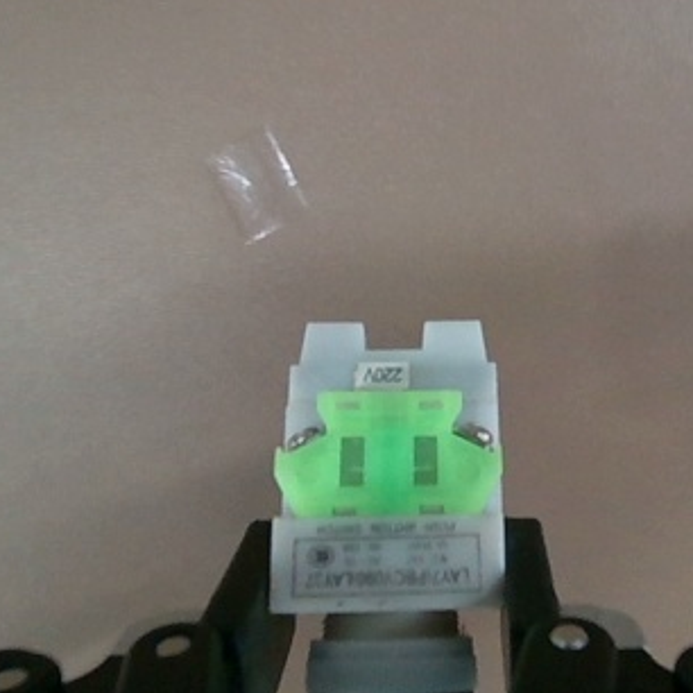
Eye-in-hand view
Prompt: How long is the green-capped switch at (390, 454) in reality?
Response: Roughly 3.6 cm

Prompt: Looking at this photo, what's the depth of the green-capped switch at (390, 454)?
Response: Roughly 14.3 cm

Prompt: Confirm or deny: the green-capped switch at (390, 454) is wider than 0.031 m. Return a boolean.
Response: False

